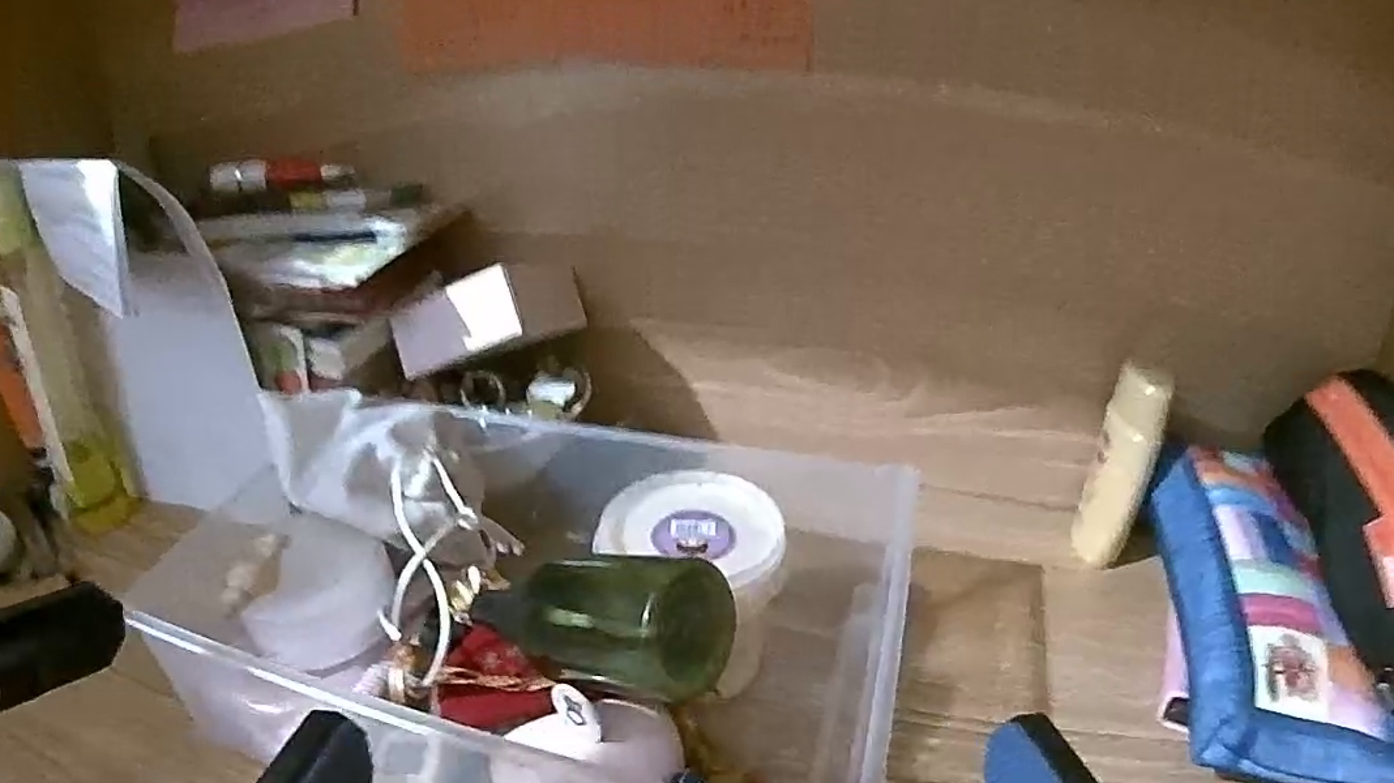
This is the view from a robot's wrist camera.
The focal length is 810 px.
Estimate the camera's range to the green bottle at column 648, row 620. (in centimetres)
21.0 cm

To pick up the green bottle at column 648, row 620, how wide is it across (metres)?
0.038 m

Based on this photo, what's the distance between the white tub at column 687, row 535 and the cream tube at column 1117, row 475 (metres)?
0.209 m

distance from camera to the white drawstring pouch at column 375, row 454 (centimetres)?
28.2 cm

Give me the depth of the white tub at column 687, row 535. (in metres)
0.279 m

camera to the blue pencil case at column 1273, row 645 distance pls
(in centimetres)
22.7 cm

